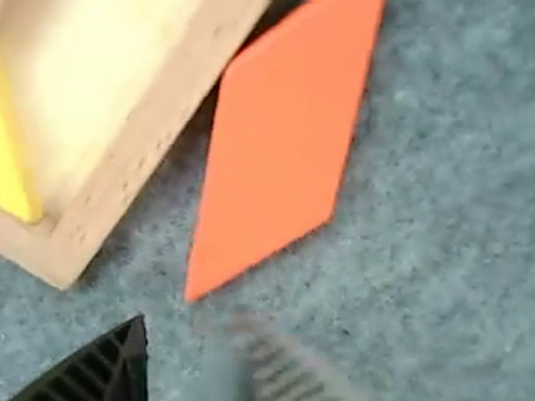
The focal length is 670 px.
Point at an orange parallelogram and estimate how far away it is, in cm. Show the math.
Pixel: (292, 89)
Edge pixels: (217, 105), (351, 139)
Size in pixels = √((351 − 217)² + (139 − 105)²) = 138 px
Physical size ≈ 2.5 cm
Distance from the camera = focal length × physical size / size in pixels = 670 × 2.5 / 138 = 12.1 cm
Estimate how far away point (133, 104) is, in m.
0.129
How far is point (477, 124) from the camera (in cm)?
12.9
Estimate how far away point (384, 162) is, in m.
0.133
